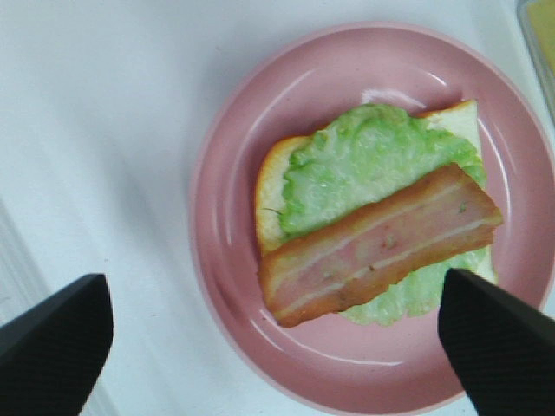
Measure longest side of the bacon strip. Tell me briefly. Somewhere around 126 mm.
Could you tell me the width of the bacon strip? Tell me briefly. Somewhere near 42 mm.
